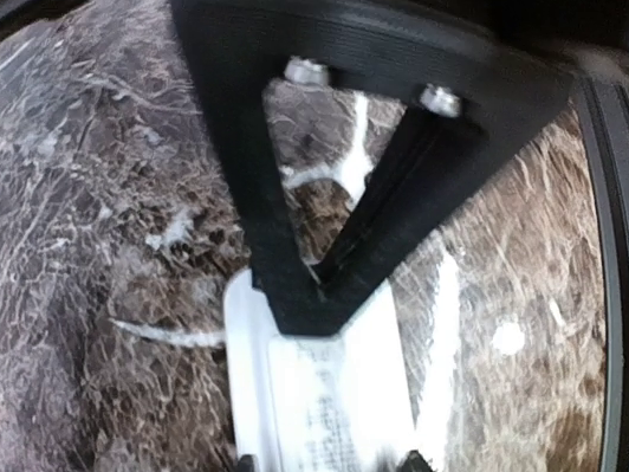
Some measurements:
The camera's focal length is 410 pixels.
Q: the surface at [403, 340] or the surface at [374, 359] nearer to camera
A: The surface at [374, 359].
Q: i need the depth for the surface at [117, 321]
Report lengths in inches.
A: 4.8 in.
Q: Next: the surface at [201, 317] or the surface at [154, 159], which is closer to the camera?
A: The surface at [201, 317].
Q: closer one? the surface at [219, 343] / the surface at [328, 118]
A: The surface at [219, 343].
